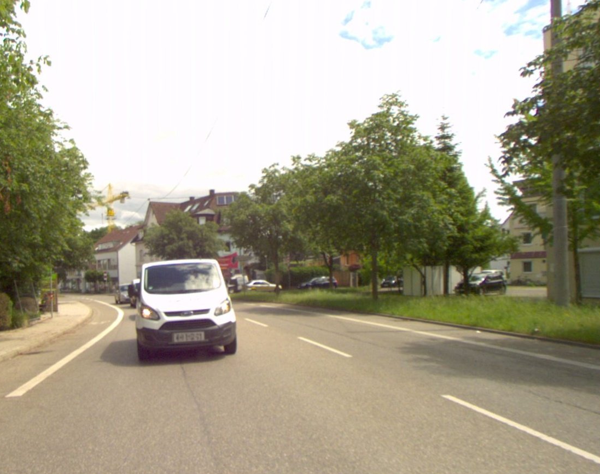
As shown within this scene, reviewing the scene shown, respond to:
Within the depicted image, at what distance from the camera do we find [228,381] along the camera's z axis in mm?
7887

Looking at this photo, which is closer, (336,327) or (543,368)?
(543,368)

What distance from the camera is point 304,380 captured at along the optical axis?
26.1 feet

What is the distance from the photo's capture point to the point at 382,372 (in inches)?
350

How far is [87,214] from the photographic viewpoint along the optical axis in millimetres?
20049

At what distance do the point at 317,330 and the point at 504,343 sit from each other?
186 inches

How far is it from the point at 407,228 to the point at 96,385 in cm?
1475

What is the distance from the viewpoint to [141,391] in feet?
23.4

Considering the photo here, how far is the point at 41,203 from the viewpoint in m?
15.3

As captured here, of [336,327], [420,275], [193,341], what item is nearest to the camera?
[193,341]

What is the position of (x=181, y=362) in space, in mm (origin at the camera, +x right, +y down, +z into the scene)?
(-2364, 2482, 9443)

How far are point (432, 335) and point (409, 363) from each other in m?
4.94

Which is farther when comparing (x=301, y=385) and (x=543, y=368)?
(x=543, y=368)

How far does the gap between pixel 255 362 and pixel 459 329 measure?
770 centimetres

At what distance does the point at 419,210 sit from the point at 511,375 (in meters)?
13.8

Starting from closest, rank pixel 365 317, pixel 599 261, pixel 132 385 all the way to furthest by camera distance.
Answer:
pixel 132 385
pixel 365 317
pixel 599 261

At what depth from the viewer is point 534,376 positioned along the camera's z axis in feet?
29.0

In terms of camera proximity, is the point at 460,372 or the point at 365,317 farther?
the point at 365,317

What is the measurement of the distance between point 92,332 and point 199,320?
30.5 feet

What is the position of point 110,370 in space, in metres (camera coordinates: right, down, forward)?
(-3.67, 2.57, 8.95)

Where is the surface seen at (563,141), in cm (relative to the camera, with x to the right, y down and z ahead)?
(446, -163, 1048)

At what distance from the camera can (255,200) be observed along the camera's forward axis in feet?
113

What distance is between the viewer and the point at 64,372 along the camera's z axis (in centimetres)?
890
